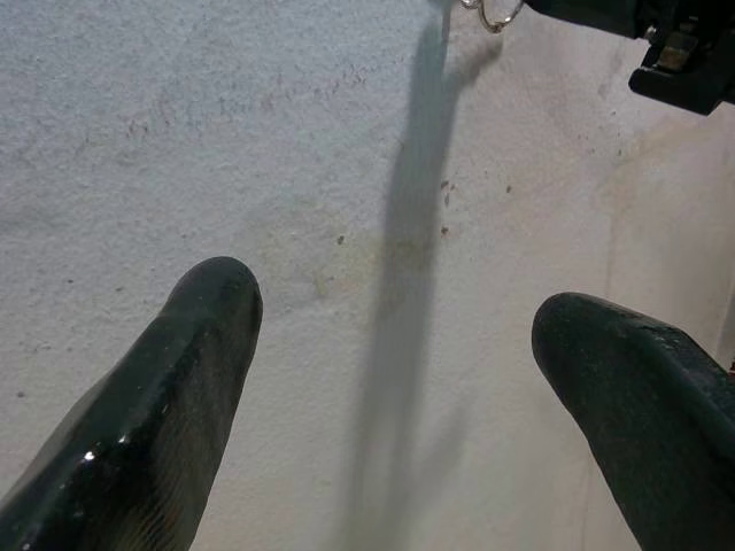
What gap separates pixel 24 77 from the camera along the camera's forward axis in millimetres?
141

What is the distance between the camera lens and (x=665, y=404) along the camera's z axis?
0.215 ft

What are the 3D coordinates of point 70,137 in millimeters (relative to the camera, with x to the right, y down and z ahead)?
(-99, -45, 152)

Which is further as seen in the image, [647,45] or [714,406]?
[647,45]

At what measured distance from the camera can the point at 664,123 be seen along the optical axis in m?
0.327

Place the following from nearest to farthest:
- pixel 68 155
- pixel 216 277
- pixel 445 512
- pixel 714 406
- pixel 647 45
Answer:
pixel 714 406 < pixel 216 277 < pixel 68 155 < pixel 647 45 < pixel 445 512

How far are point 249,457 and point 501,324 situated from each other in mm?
179

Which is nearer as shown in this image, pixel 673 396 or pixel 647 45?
pixel 673 396

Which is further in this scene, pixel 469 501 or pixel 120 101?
pixel 469 501

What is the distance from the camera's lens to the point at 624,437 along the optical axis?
75mm

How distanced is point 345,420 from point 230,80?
182mm

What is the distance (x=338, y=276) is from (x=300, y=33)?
0.109 meters

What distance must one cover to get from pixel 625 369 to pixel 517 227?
230 millimetres

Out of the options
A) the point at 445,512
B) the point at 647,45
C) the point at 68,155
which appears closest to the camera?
the point at 68,155

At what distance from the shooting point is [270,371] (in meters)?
0.227

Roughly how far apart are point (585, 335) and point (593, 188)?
259 millimetres

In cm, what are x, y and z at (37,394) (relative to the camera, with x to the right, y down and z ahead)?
(-12.1, 4.3, 16.7)

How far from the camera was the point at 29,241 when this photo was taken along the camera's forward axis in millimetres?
154

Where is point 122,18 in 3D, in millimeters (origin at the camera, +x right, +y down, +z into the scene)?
(-81, -83, 151)

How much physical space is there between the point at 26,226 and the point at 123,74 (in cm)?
5.9

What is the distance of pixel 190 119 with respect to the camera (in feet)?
0.566

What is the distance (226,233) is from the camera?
0.639ft

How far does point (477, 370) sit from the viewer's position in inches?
12.32
